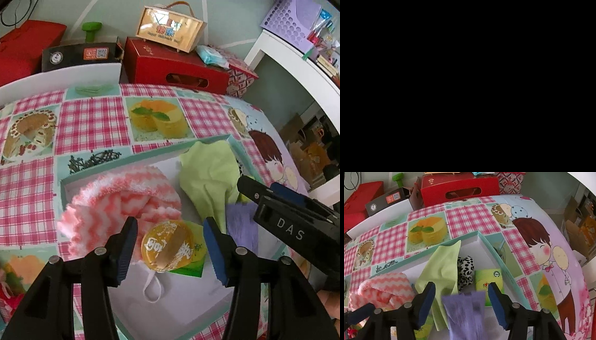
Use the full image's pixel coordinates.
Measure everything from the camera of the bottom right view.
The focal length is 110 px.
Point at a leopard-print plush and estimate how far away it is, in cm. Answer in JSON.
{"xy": [466, 268], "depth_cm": 16.0}
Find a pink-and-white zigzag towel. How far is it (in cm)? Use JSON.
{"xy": [387, 286], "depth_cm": 14.1}
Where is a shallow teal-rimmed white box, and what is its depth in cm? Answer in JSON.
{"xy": [482, 253], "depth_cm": 22.6}
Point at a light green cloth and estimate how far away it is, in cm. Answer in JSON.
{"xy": [441, 265], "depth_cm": 18.9}
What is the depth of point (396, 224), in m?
0.304
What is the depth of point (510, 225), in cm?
26.3
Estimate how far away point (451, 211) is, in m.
0.305
